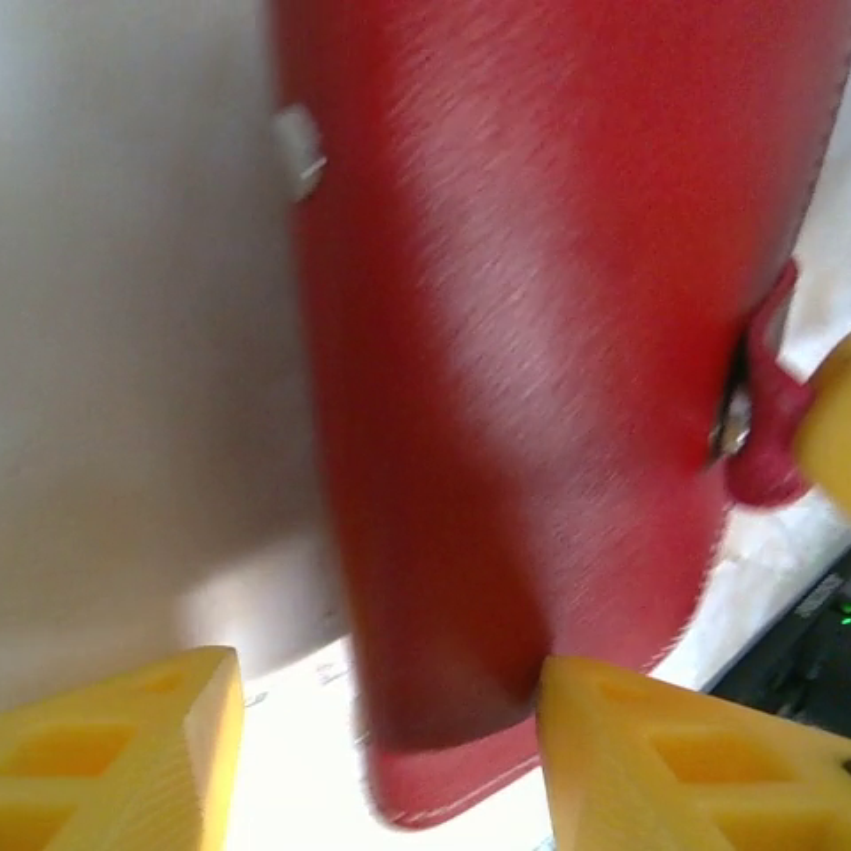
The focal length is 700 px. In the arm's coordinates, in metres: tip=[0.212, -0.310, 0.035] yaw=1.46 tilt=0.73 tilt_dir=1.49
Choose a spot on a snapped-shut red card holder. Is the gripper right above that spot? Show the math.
Snapped-shut red card holder: pixel (486, 515)
Where the gripper would land: (373, 670)
Gap right in the picture ≈ 0.013 m
Gap up in the picture ≈ 0.024 m
Picture right, in the arm's axes = (cos(yaw), sin(yaw)) = (cos(1.46), sin(1.46)) = (0.111, 0.994)
Picture up, in the arm's axes = (-sin(yaw), cos(yaw)) = (-0.994, 0.111)
Move = gap right × picture right + gap up × picture up = 0.013 × (0.111, 0.994) + 0.024 × (-0.994, 0.111) = (-0.022, 0.016) m
Goal = tip + move = (0.212, -0.310) + (-0.022, 0.016) = (0.190, -0.294) m
Length of the move = √((-0.022)² + 0.016²) = 0.027 m
Lined up (within 0.02 m)? 0.027 ≥ 0.02, so no
